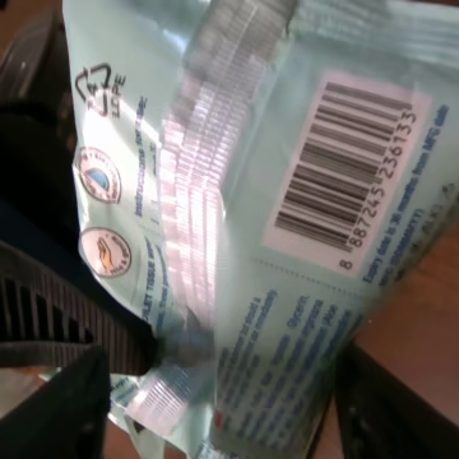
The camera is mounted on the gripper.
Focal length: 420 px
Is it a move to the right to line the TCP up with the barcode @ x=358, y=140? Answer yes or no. yes
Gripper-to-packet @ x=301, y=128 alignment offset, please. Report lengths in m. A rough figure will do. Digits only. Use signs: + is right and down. 0.02, -0.06
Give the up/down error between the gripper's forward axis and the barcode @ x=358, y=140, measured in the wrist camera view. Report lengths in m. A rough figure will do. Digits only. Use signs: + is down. -0.06
